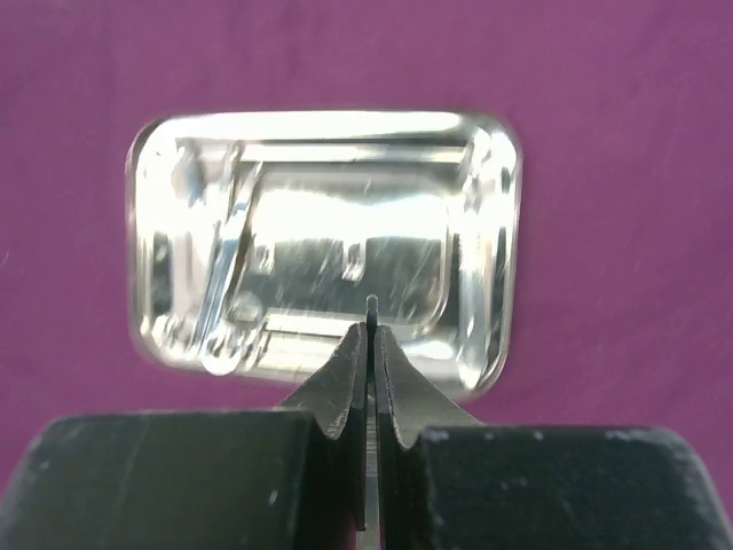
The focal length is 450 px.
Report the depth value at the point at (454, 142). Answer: Approximately 25.6 cm.
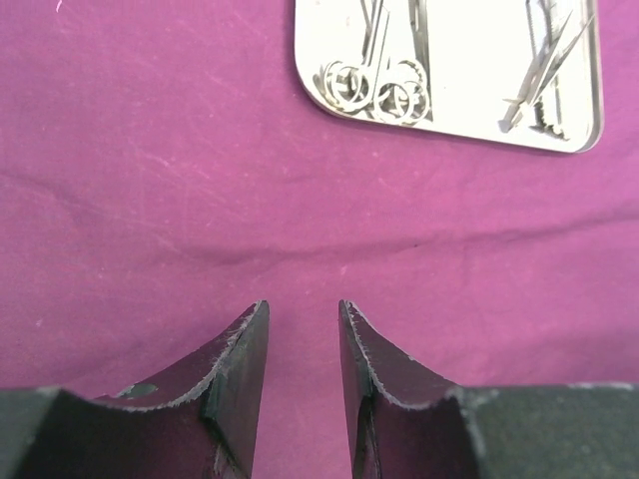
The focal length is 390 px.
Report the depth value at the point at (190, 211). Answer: Approximately 20.1 cm.
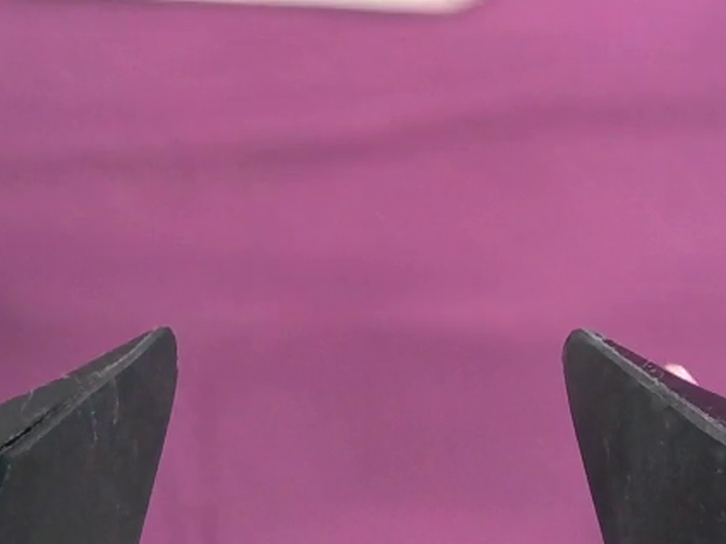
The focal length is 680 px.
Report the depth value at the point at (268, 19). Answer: Approximately 28.2 cm.
